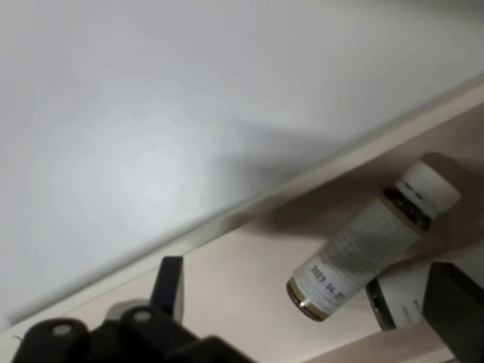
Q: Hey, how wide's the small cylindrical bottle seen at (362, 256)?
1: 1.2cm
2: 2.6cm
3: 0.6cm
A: 2
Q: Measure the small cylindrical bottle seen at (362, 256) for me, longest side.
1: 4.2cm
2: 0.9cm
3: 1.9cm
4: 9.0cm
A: 4
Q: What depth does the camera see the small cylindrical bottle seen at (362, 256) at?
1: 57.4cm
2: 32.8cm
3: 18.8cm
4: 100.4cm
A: 3
